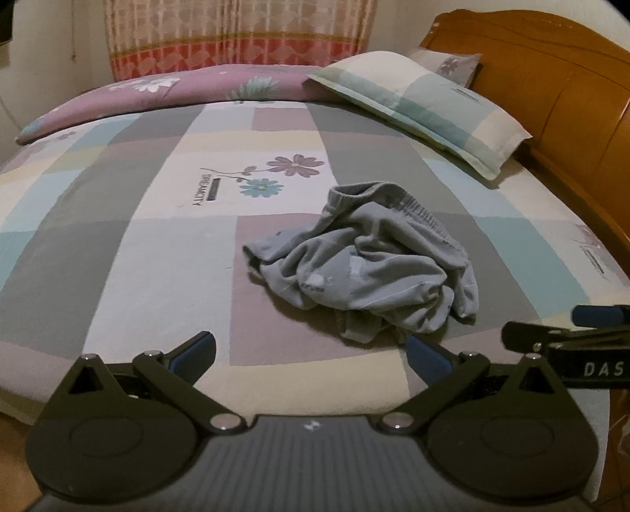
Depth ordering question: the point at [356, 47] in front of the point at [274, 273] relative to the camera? no
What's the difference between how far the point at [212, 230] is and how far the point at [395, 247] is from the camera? 4.6 inches
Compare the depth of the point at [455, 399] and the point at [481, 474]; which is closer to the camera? the point at [481, 474]
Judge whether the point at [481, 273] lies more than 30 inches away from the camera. no
